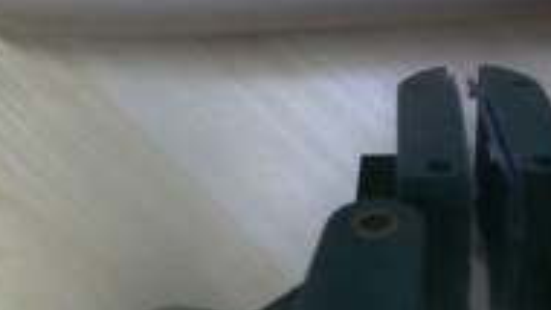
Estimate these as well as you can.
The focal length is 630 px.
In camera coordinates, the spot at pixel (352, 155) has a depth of 11.8 centimetres.
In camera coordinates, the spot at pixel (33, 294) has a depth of 12.6 centimetres.
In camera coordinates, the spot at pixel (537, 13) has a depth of 11.5 centimetres.
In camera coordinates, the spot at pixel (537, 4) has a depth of 10.9 centimetres.
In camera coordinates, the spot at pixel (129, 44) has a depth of 14.1 centimetres.
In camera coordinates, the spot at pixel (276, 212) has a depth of 11.9 centimetres.
